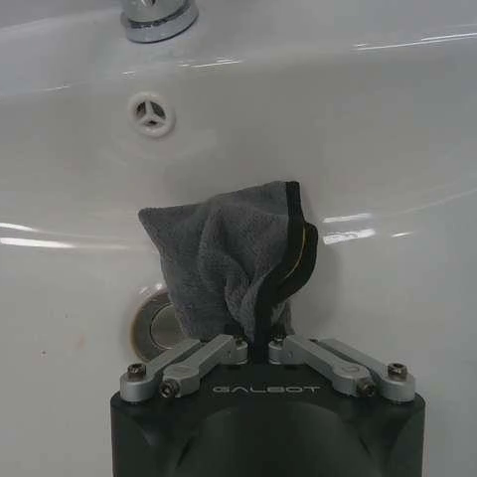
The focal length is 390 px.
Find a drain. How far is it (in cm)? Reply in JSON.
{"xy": [151, 113], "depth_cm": 21.6}
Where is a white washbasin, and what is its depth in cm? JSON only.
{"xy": [409, 114], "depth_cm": 19.5}
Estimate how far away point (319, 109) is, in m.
0.202
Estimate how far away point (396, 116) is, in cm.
19.7
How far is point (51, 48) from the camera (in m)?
0.246
